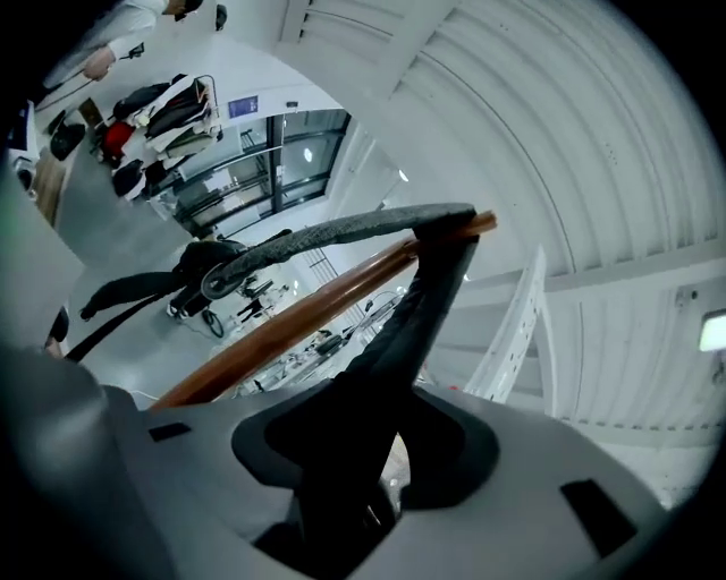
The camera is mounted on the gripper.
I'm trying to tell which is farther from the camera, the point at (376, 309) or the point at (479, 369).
point at (376, 309)

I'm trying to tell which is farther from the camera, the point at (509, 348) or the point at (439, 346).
point at (439, 346)

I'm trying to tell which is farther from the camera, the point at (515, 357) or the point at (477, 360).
point at (477, 360)

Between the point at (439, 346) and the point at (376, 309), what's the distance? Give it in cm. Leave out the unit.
30.1

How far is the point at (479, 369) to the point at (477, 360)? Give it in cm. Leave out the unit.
40.1

